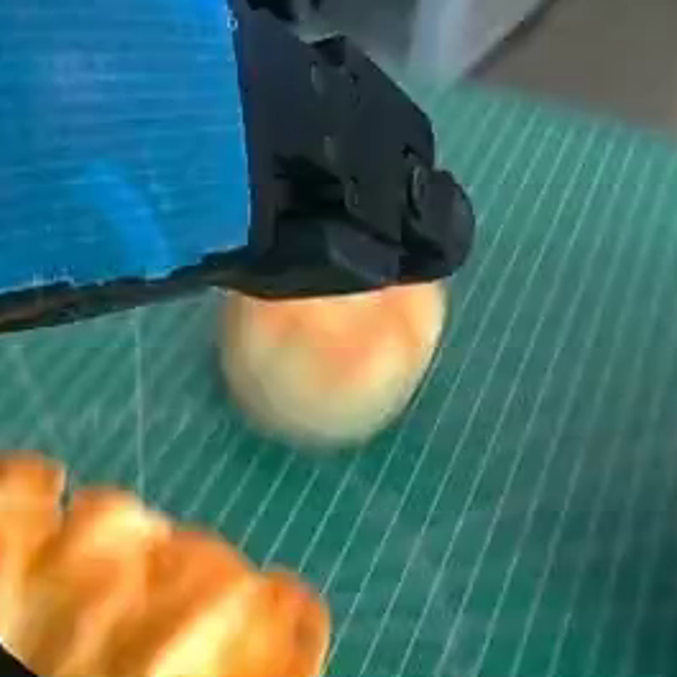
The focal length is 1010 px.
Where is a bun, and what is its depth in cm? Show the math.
Pixel: (323, 371)
Edges: (226, 373), (430, 362)
Apparent size = sqrt((430 - 226)^2 + (373 - 362)^2) = 204 px
Real size ≈ 6.5 cm
Depth = focal length * real size / apparent size = 1010 * 6.5 / 204 = 32.2 cm
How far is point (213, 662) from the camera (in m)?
0.22
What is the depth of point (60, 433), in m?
0.33
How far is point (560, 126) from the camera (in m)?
0.47
